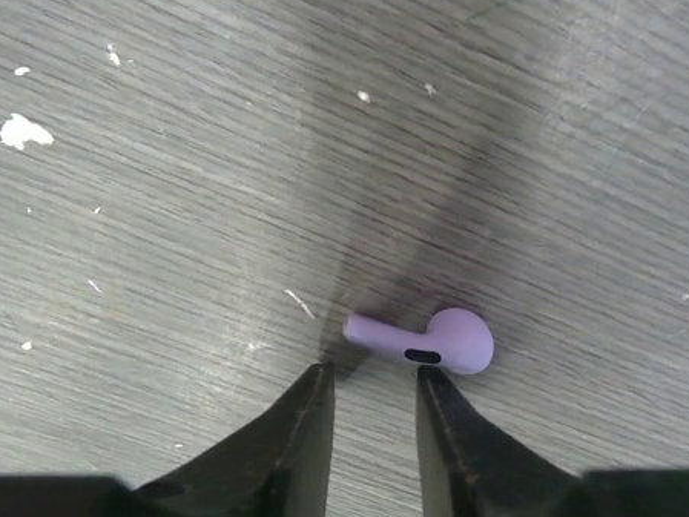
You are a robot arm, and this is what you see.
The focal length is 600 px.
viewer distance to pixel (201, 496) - 0.07 m
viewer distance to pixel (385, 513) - 0.18 m
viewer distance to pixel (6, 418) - 0.18 m
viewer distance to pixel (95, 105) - 0.12 m
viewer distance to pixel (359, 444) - 0.16 m
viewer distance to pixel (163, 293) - 0.14 m
